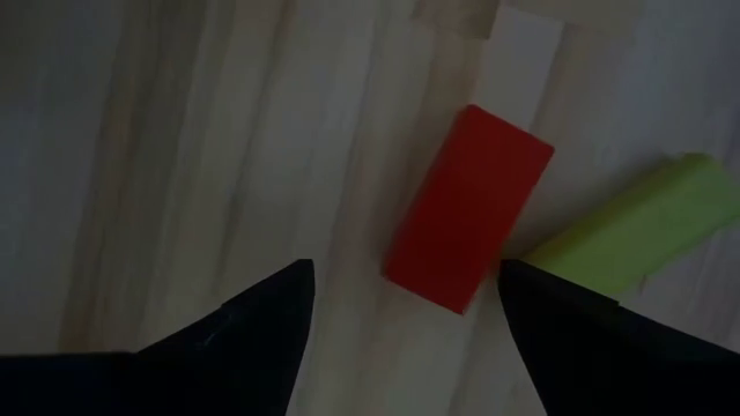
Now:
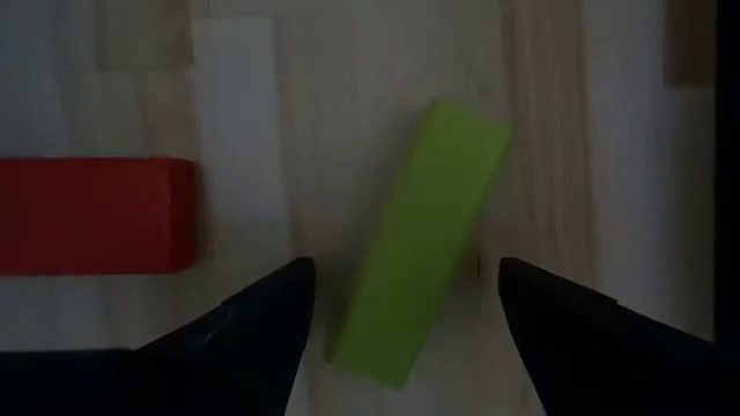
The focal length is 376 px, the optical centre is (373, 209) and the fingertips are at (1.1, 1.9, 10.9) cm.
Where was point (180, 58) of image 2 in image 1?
[479, 30]
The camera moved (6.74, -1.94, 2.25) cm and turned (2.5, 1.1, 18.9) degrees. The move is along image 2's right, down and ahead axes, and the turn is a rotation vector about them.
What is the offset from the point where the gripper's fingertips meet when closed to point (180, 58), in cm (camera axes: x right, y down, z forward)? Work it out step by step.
In image 1: (479, 30)
Lens distortion: small
With the camera's turn undone = (479, 30) rotated by (-2.5, -1.1, -18.9) degrees = (410, 27)
Parallax in x = 410 - 180 = 230 px
Pixels from centre = 410 - 373 = 37 px
Depth = (focal length · move right - pixels from centre · move ahead) / parallax = (376 · 6.74 - 37 · 2.25) / 230 = (2534.24 - 83.25) / 230 = 2450.99 / 230 = 10.7 cm
Right of the camera = (x - centre x) · depth / focal length = (180 - 373) · 10.7 / 376 = -5.5 cm
Down from the camera = (y - centre y) · depth / focal length = (58 - 209) · 10.7 / 376 = -4.3 cm
Offset = (right, down, depth) - fingertips = (-5.5, -4.3, 10.7) - (1.1, 1.9, 10.9) = (-6.6, -6.2, -0.2) cm
Would the fingertips close on that exact spot? no
